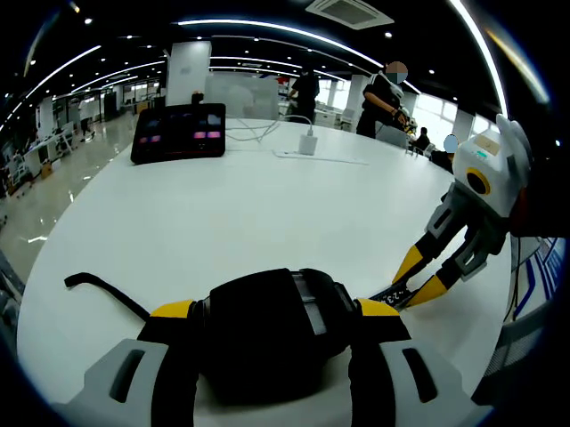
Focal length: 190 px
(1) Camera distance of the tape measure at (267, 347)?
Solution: Approximately 2.3 inches.
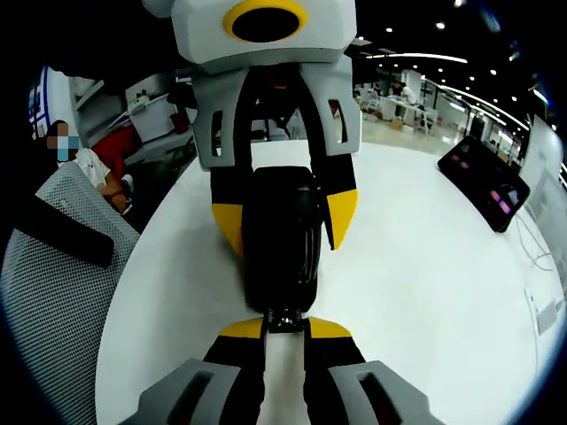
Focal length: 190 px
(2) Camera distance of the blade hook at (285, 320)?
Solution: Approximately 4.7 inches.
